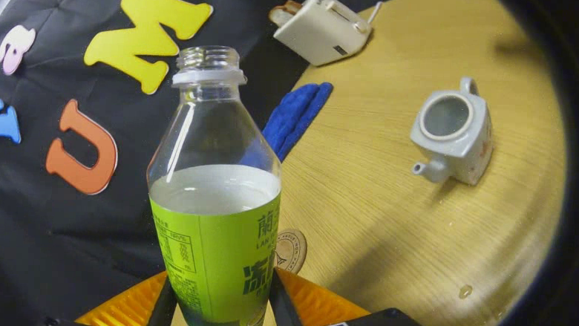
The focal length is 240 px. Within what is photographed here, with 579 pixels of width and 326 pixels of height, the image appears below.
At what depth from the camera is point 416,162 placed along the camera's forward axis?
0.653 ft

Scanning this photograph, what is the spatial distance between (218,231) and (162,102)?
1.815ft

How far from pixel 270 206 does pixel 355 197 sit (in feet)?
0.545

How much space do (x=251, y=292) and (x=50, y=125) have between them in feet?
2.619

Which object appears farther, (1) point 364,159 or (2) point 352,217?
(1) point 364,159

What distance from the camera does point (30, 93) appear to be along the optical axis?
380 mm

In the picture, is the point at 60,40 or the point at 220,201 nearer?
the point at 220,201

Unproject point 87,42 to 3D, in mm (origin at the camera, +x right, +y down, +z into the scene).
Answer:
(-513, -406, 395)

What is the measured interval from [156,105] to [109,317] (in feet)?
1.875

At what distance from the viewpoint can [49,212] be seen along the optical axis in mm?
471

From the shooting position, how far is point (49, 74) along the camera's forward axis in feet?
1.265

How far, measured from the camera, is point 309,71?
58.8 centimetres

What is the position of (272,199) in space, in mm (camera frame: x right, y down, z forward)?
(-6, 17, 95)

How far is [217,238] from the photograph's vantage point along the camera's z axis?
82mm

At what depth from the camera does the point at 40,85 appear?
15.24 inches

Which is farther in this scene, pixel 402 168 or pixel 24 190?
pixel 24 190

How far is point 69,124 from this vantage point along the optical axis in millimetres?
452

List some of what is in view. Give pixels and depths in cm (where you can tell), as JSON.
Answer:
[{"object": "white teapot", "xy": [452, 133]}, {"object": "water bottle", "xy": [215, 200]}, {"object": "round coaster", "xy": [290, 249], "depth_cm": 25.5}]
